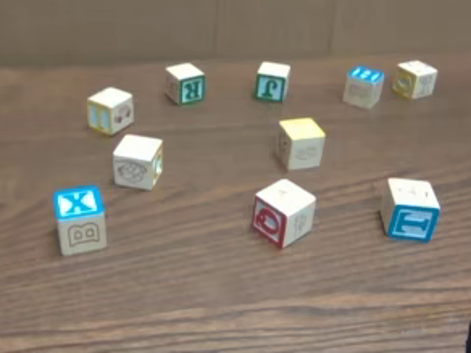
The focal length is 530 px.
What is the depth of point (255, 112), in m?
0.522
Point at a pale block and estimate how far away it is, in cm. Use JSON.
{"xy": [137, 150], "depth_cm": 39.5}
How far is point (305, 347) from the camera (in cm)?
28.3
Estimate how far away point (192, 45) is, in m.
0.631
